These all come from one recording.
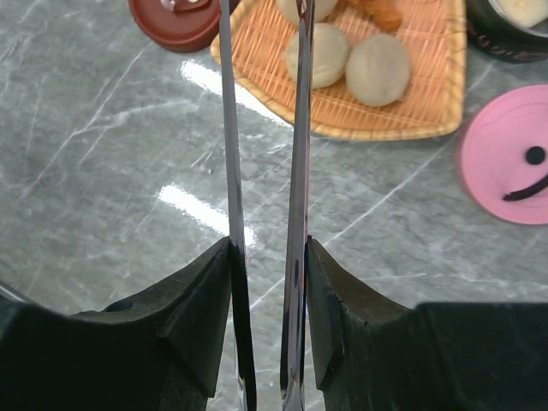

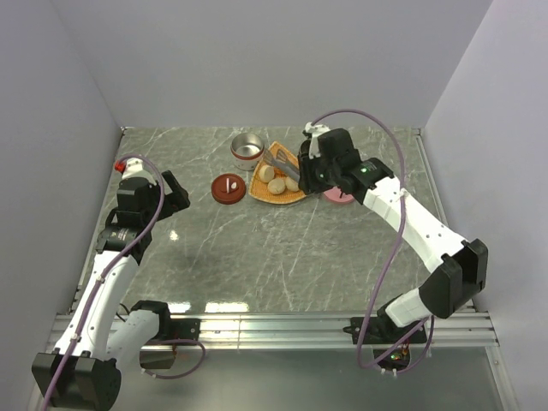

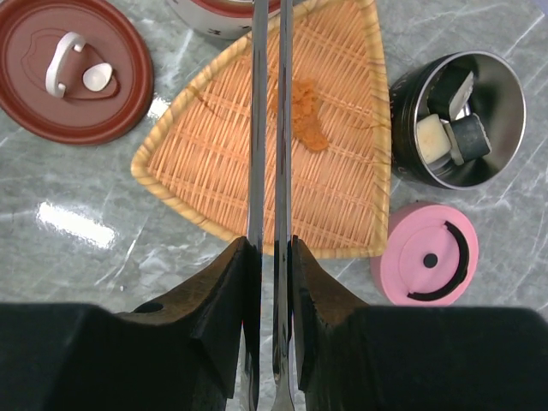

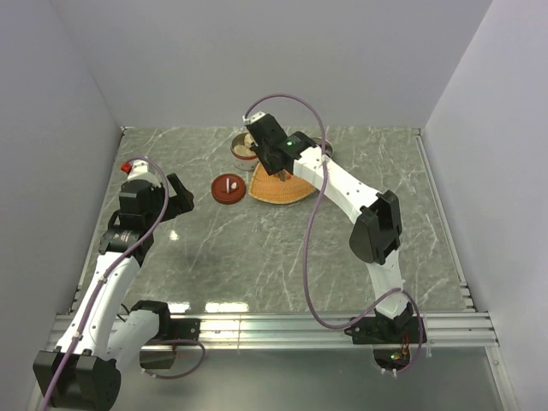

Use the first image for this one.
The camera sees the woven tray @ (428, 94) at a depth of 0.297 metres.
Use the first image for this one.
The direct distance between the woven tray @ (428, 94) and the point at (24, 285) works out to 0.514 metres.
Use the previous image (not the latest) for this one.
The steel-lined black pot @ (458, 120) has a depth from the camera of 0.309 metres.
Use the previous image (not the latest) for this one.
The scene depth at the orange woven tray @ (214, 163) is 0.292 metres.
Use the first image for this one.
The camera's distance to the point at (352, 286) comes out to 0.090 metres.
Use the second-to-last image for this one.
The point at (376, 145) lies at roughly 0.308 metres from the camera.
